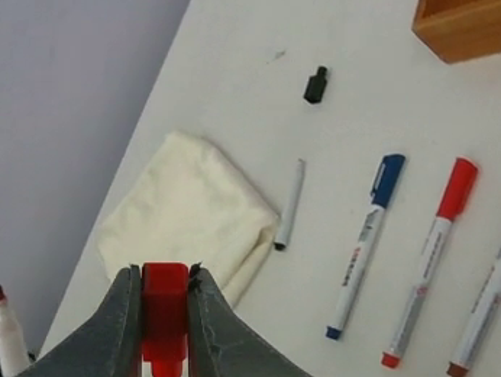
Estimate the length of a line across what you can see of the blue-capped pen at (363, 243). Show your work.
Actual size ≈ 13.9 cm
Edge pixels: (330, 338), (395, 154)
Size in pixels = sqrt((395 - 330)^2 + (338 - 154)^2) = 195 px
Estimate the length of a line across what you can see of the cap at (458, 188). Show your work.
Actual size ≈ 4.0 cm
Edge pixels: (447, 219), (469, 161)
Size in pixels = sqrt((469 - 447)^2 + (219 - 161)^2) = 62 px
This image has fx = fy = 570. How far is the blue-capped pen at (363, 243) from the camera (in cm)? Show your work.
Depth = focal length * actual size / size in pixels = 570 * 13.9 / 195 = 40.6 cm
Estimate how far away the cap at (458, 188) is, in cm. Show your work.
Depth = focal length * actual size / size in pixels = 570 * 4.0 / 62 = 36.8 cm
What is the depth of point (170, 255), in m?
0.580
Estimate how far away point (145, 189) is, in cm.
65.1
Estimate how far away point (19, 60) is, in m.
0.772
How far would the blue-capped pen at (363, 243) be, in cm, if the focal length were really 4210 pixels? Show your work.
Depth = focal length * actual size / size in pixels = 4210 * 13.9 / 195 = 300.1 cm
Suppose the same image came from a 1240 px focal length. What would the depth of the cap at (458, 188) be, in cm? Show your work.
Depth = focal length * actual size / size in pixels = 1240 * 4.0 / 62 = 80.0 cm
